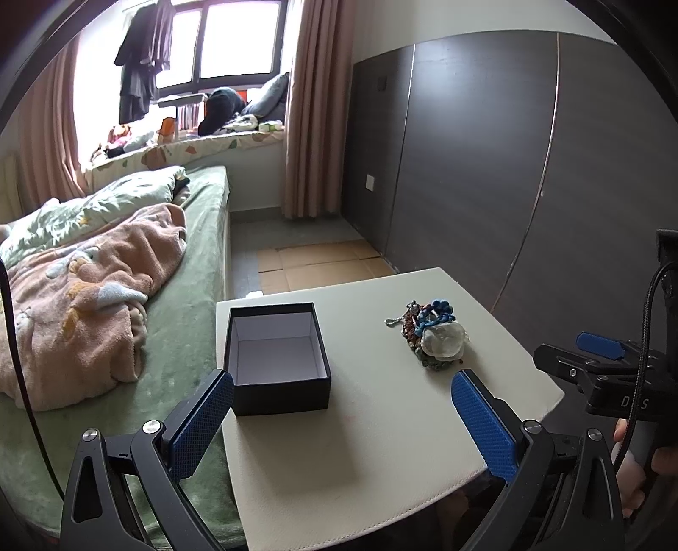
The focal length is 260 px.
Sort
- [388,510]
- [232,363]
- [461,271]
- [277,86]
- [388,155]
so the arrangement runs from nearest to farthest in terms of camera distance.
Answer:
1. [388,510]
2. [232,363]
3. [461,271]
4. [388,155]
5. [277,86]

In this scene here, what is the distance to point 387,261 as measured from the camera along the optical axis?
1419 millimetres

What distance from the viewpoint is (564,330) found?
1.695 feet

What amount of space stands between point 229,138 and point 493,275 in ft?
5.376

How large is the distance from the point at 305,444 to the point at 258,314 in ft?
0.533

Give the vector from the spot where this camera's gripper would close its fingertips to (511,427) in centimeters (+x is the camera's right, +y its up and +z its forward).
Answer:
(5.6, -0.8, -6.7)

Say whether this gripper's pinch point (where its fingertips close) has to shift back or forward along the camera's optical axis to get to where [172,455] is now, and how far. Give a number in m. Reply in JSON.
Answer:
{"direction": "back", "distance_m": 0.075}

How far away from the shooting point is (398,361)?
32.7 cm

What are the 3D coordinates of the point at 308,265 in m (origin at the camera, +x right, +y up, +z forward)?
(-0.167, 0.150, 1.331)

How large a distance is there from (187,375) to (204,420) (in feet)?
0.814

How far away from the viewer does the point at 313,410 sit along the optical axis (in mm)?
262

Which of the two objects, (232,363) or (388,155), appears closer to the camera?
(232,363)

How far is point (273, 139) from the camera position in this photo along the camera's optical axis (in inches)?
56.71

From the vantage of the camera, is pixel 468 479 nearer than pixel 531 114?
Yes

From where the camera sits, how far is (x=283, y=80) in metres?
1.398

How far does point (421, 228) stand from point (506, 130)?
22.96 inches

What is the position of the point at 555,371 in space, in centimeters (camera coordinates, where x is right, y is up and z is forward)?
(13.9, -5.0, 12.1)

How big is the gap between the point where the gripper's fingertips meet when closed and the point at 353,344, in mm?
220

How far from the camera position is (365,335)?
36.2 cm

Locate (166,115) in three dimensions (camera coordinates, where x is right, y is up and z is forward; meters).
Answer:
(-1.205, 1.244, 1.171)

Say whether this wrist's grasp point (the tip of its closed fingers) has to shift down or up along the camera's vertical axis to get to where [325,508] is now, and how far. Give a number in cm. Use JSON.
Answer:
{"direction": "down", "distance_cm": 15.5}

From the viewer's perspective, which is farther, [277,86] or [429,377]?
[277,86]

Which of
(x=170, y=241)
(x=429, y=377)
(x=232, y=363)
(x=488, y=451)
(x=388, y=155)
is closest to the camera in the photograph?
(x=488, y=451)

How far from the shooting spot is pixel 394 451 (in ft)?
0.745

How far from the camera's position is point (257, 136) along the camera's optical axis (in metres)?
1.400

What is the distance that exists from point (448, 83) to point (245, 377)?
44.20 inches

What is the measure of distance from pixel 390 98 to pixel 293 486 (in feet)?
4.878
